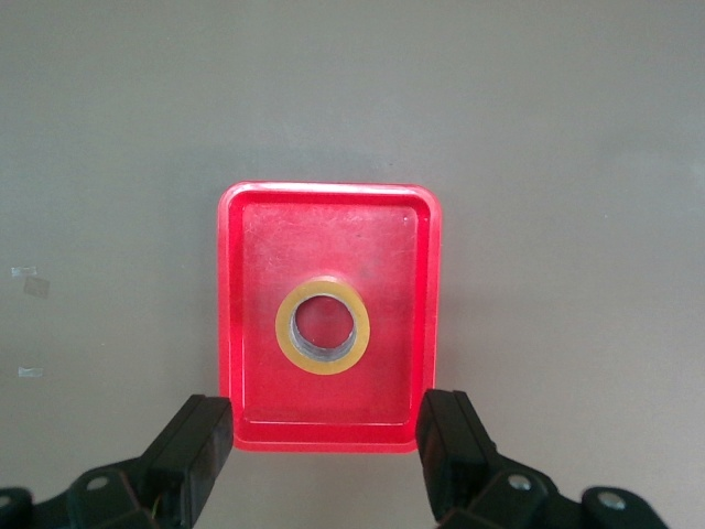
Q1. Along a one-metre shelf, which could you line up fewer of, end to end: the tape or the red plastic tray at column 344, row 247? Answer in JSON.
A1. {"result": "the red plastic tray"}

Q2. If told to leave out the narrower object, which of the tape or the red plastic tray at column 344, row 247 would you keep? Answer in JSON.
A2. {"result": "the red plastic tray"}

